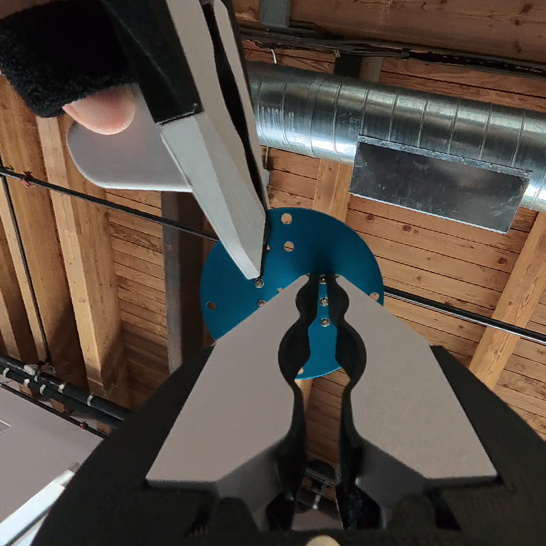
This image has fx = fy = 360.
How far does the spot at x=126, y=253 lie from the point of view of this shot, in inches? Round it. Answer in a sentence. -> Seen from the camera, the spot at x=126, y=253 lies at a depth of 140 inches.
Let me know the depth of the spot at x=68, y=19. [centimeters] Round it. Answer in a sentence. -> The camera is separated from the spot at x=68, y=19 by 11 centimeters.
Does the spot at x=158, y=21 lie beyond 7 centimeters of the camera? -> Yep
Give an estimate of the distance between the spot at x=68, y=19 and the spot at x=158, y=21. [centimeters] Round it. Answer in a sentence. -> The distance of the spot at x=68, y=19 from the spot at x=158, y=21 is about 3 centimeters.
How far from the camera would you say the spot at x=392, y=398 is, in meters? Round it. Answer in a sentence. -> Seen from the camera, the spot at x=392, y=398 lies at a depth of 0.07 meters.
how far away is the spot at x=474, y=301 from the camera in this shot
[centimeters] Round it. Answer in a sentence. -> The z-distance from the camera to the spot at x=474, y=301 is 214 centimeters.
